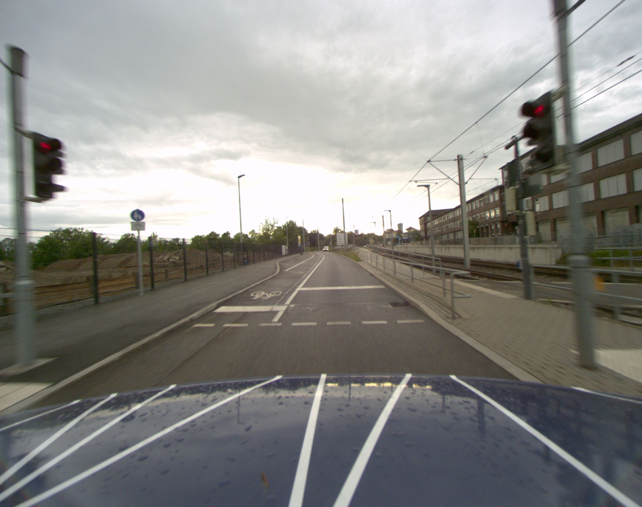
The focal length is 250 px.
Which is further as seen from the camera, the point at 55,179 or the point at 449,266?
the point at 449,266

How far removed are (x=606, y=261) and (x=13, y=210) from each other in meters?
20.5

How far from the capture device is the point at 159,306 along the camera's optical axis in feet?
24.7

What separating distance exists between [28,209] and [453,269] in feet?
55.5

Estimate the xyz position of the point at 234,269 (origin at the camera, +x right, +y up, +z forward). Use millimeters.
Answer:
(-6457, -1208, 18917)

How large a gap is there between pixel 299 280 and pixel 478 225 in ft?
243

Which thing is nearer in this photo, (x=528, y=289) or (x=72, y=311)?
(x=528, y=289)

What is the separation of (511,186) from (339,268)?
12.2m

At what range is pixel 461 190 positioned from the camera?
16.3 m

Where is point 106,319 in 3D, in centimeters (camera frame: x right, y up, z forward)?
(-525, -160, 627)

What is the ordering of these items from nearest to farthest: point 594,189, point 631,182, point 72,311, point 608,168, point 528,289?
point 528,289
point 72,311
point 631,182
point 608,168
point 594,189

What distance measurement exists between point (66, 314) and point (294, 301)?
5.85m

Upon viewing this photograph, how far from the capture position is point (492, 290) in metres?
8.56

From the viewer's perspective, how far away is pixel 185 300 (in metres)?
8.20

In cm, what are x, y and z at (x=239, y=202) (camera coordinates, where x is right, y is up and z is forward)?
(-726, 464, 2264)

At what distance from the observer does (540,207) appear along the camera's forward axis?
149 feet

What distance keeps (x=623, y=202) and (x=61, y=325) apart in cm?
5156

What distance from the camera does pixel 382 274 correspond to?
491 inches

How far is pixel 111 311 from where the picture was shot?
280 inches

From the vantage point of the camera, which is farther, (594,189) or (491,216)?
(491,216)

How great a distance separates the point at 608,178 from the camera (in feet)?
107

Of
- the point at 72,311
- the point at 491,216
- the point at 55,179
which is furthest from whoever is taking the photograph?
the point at 491,216

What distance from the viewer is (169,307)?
24.0 ft
